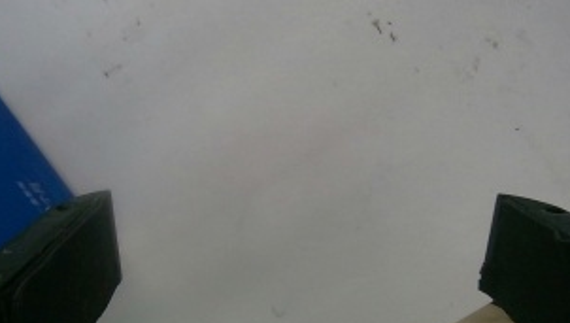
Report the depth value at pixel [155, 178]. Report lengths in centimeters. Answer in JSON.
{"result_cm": 22.6}
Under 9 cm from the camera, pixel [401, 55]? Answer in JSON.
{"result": false}
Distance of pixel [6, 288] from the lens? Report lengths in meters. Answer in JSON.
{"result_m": 0.057}
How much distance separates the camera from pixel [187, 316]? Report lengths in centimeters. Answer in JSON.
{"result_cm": 23.3}
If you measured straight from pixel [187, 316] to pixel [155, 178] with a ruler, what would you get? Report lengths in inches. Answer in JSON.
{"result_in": 3.3}
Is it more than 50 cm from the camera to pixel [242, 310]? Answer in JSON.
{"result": false}
